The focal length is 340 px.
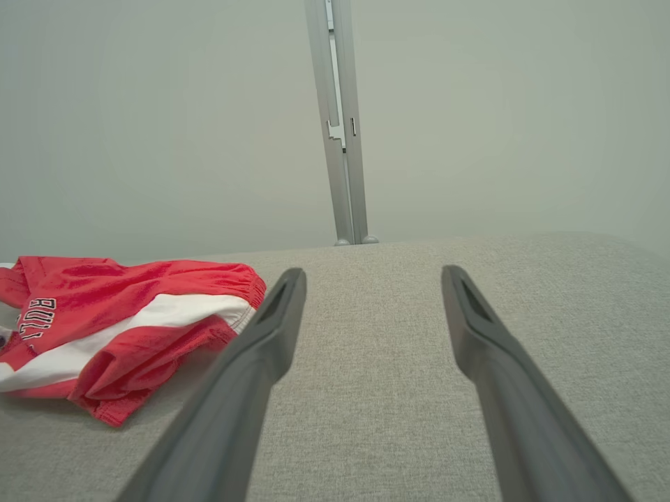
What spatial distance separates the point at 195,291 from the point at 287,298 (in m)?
0.223

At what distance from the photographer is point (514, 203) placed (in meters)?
0.728

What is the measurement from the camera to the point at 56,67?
0.678m

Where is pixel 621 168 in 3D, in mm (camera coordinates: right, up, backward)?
(605, 175, -669)

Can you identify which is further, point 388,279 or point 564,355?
point 388,279

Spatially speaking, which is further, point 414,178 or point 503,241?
point 414,178

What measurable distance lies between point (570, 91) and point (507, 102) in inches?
4.76

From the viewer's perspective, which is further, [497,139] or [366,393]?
[497,139]

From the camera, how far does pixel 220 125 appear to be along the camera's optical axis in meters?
0.705

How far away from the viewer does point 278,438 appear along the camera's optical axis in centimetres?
22.7

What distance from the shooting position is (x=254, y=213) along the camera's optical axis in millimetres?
785

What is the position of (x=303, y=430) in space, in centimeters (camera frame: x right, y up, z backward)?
(-2.0, -12.0, -23.0)

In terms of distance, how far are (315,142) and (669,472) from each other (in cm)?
67.6

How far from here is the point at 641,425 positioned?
19.8cm

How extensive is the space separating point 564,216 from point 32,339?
2.927 feet

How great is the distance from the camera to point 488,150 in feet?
2.243

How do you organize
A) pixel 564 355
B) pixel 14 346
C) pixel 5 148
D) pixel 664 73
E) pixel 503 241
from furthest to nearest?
1. pixel 5 148
2. pixel 664 73
3. pixel 503 241
4. pixel 14 346
5. pixel 564 355

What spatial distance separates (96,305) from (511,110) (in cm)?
72.9

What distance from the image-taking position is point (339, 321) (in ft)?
1.055

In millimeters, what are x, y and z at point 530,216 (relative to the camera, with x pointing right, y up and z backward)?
(440, 77, -737)

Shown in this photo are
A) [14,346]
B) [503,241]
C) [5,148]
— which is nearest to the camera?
[14,346]

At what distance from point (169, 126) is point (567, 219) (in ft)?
2.876

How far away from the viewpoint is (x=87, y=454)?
0.235 meters
